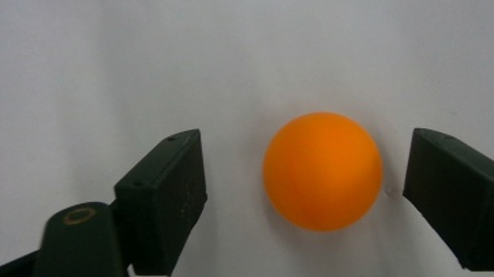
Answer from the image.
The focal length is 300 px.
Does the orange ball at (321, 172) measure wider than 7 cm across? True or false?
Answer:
False.
